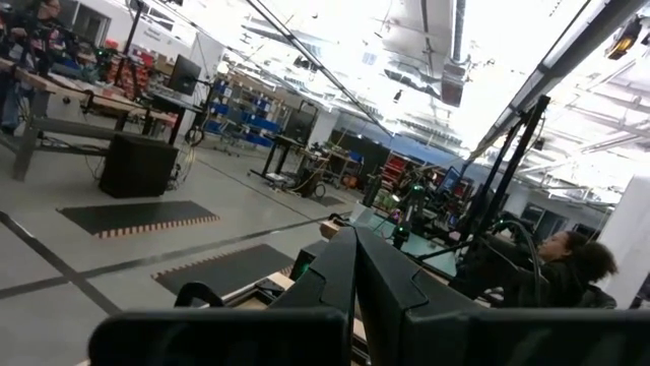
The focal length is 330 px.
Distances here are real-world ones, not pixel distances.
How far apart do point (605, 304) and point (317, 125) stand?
5.20 m

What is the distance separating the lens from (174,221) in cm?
320.8

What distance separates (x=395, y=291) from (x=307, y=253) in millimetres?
2343

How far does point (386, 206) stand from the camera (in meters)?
2.33

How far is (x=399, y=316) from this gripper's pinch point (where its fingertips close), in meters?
0.05

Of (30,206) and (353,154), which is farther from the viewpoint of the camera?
(353,154)

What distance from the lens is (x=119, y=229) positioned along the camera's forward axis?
262.7 centimetres

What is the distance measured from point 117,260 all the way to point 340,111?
4.68m

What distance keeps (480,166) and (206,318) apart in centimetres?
585.2

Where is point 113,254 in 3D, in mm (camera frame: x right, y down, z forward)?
(-1493, 480, 2276)

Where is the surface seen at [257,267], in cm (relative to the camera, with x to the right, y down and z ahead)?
(-62.4, 73.5, 294.8)

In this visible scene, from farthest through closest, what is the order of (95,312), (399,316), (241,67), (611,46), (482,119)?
(241,67) → (482,119) → (611,46) → (95,312) → (399,316)

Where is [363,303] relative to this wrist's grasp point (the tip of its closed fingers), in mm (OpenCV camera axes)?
(0, 13, -19)

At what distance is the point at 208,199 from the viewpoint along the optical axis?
418.5cm

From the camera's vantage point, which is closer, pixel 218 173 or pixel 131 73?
pixel 131 73

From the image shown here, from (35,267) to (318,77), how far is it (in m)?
5.12

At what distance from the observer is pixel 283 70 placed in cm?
609.2

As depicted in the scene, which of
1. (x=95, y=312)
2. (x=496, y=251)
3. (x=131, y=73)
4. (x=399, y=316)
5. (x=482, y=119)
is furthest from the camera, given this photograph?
(x=482, y=119)

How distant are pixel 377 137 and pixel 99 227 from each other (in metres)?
4.57

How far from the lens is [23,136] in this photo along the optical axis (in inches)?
105.46

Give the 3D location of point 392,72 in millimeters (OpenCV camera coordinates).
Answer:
(1122, -1935, 5614)

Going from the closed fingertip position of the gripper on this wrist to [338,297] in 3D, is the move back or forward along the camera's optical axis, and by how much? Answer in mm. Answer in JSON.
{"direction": "back", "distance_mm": 48}

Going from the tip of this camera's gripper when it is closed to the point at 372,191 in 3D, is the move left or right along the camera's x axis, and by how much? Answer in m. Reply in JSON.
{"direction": "right", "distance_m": 0.300}

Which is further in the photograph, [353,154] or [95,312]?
[353,154]

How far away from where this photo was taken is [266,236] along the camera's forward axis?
3756mm

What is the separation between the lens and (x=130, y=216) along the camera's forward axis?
2.94 metres

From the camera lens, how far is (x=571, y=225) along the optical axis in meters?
5.02
